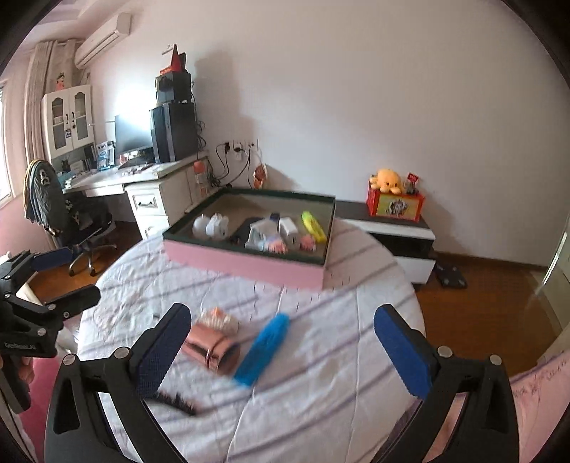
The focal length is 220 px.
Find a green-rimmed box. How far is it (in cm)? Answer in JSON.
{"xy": [298, 269], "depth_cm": 30.1}
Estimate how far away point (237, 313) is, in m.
0.281
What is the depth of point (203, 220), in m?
0.401
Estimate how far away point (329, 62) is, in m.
0.954
